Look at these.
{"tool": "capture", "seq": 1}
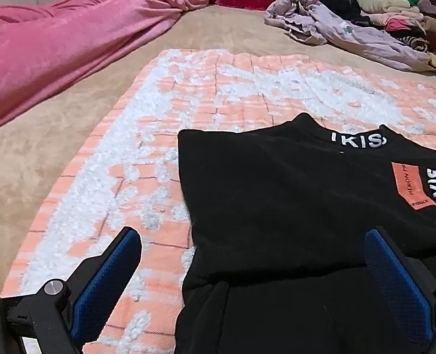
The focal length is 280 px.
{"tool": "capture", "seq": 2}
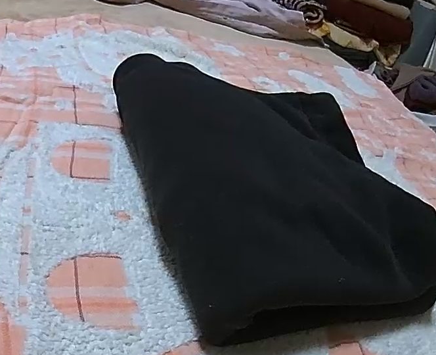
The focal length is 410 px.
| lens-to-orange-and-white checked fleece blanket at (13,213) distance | 0.228m |
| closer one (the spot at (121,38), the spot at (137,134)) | The spot at (137,134) |
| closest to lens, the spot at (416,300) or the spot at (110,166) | The spot at (416,300) |
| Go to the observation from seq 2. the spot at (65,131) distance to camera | 0.318m |
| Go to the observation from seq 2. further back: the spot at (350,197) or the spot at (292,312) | The spot at (350,197) |
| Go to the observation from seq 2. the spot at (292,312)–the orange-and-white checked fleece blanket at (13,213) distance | 0.177m |
